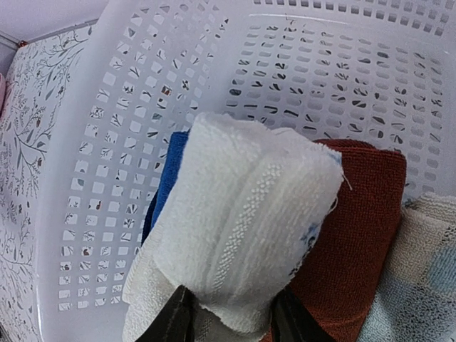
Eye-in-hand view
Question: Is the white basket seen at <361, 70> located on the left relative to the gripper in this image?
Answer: no

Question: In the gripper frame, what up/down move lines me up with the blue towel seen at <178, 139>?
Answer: 43 mm up

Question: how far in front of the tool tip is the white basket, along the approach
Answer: roughly 107 mm

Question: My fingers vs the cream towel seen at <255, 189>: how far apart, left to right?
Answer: 6 mm right

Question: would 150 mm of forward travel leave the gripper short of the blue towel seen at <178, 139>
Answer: no

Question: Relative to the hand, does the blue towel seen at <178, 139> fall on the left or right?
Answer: left

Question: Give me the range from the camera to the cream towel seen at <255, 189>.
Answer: roughly 69 mm

